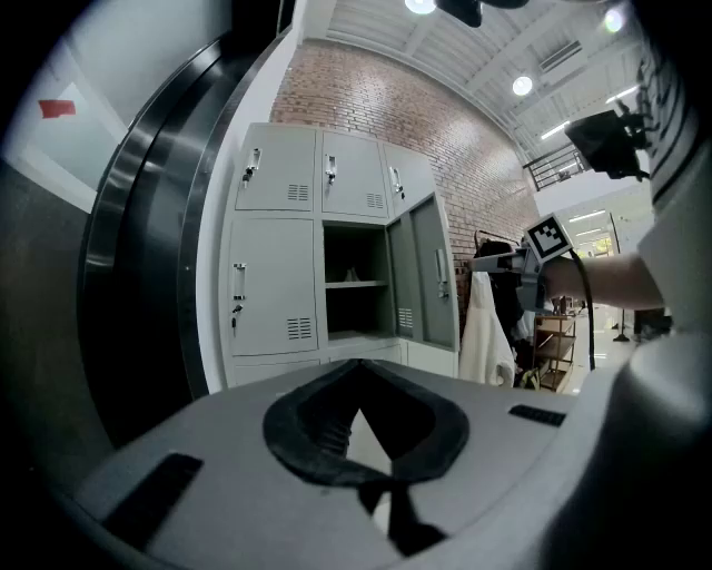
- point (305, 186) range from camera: 52.3 cm
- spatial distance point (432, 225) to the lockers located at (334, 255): 47.9 cm
